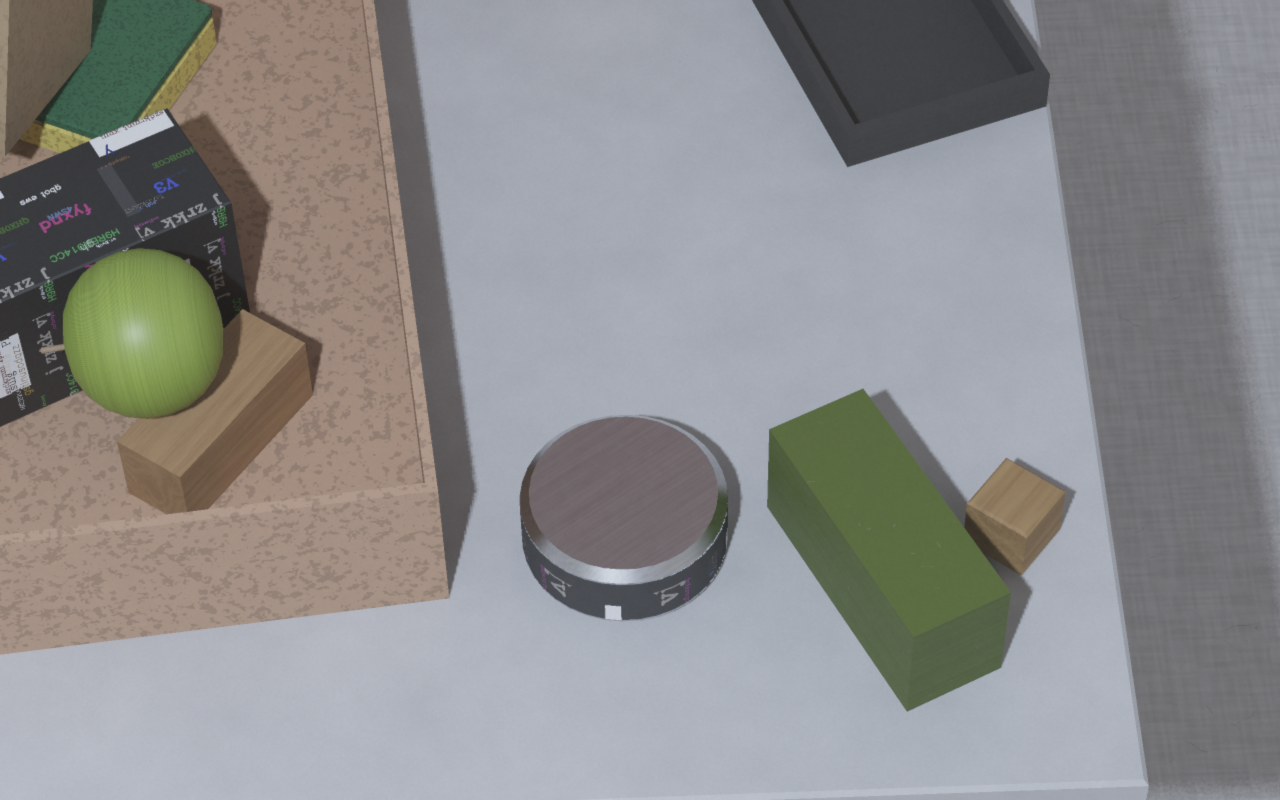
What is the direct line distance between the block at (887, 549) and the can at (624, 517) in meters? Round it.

0.1 metres.

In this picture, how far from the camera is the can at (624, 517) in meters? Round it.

1.4 metres.

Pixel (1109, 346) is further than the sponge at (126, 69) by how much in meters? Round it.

0.8 metres.

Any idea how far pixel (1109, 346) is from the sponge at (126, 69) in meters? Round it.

1.0 metres.

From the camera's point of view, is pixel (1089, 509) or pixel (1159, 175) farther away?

Pixel (1159, 175).

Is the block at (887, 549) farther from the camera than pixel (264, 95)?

No.

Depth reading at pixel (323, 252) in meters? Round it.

1.5 metres.

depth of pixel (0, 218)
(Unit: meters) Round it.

1.4 metres.

